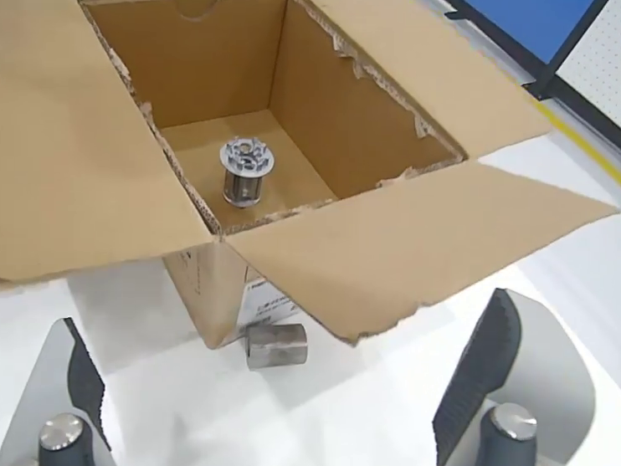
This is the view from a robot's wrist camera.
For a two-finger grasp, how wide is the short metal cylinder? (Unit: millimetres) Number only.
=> 54
